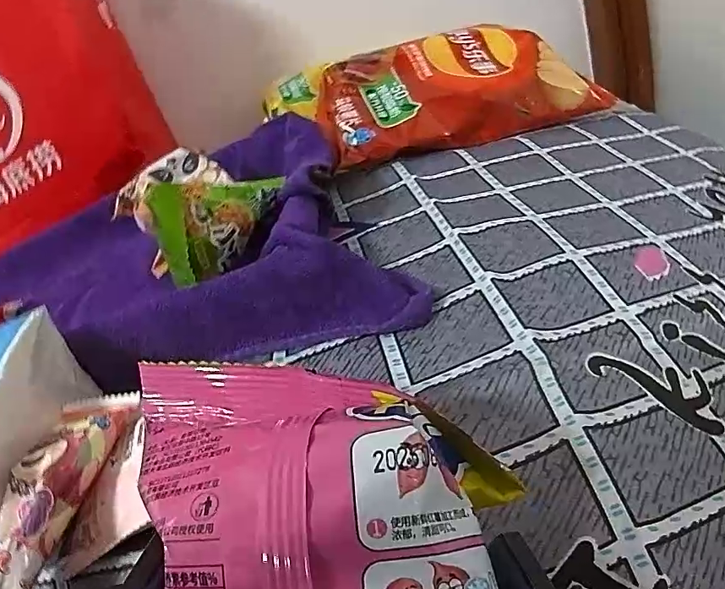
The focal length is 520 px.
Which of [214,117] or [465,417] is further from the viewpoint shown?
[214,117]

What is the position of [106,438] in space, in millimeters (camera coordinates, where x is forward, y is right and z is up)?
(156, -86, -45)

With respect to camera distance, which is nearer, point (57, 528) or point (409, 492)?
point (409, 492)

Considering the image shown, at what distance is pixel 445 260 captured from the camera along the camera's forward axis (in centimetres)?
21.9

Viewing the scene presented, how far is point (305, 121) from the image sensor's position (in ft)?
1.096

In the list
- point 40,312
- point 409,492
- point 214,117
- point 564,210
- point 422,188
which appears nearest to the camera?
point 409,492

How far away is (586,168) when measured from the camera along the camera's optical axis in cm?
26.9

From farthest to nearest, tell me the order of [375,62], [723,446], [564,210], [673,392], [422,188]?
[375,62]
[422,188]
[564,210]
[673,392]
[723,446]

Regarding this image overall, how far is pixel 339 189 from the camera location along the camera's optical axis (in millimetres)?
313

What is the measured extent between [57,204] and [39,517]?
345mm

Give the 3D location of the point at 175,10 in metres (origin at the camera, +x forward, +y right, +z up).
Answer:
(0.423, -0.169, 0.280)

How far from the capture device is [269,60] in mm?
472

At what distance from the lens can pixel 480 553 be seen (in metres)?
0.080

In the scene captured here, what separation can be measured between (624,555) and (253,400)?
3.70 inches

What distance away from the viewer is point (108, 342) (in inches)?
7.78

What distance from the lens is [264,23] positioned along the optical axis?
17.73 inches

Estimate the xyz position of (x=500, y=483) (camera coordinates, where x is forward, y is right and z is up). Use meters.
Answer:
(0.122, 0.035, -0.046)

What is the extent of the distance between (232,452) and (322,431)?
18 mm

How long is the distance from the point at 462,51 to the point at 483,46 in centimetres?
1.7

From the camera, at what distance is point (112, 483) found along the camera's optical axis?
148 millimetres

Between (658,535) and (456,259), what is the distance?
0.139 metres

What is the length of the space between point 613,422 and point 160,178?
0.257 meters
